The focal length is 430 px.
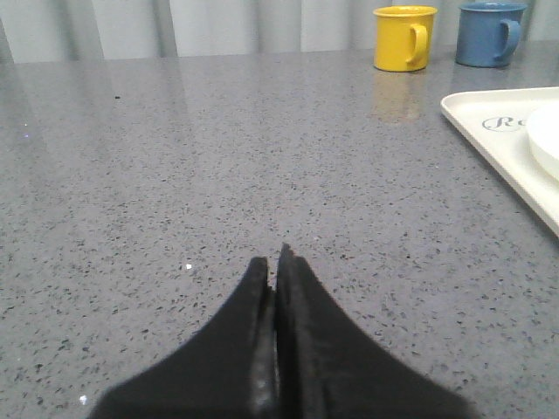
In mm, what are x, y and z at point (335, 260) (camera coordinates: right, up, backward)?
(29, -37, -223)

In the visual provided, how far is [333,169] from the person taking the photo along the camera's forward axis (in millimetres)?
315

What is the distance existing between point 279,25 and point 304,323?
0.66 m

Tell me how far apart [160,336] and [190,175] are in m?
0.15

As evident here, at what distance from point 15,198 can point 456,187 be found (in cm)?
30.2

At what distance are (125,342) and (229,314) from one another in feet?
0.39

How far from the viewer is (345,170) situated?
0.31 meters

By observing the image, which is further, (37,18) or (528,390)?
(37,18)

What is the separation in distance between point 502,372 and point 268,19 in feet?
2.04

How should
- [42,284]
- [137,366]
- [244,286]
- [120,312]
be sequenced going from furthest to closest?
1. [42,284]
2. [120,312]
3. [137,366]
4. [244,286]

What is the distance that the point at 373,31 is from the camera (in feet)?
2.22

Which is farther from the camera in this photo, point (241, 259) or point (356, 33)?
point (356, 33)

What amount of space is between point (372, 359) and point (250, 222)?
19.3 cm

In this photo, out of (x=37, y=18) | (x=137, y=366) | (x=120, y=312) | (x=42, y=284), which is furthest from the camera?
(x=37, y=18)

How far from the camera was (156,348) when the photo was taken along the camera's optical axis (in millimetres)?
180

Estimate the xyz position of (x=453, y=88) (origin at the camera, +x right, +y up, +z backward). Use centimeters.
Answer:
(19.0, 11.1, -47.3)

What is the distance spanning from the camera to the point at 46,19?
0.66m

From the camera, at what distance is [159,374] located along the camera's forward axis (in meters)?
0.06

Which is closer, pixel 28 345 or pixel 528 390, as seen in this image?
pixel 528 390

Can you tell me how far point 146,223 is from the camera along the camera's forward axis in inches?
10.43

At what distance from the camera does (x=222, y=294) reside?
0.21 metres

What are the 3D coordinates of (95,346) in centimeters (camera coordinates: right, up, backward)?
(-7.8, -6.6, -18.2)

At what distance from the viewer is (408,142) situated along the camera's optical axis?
351mm
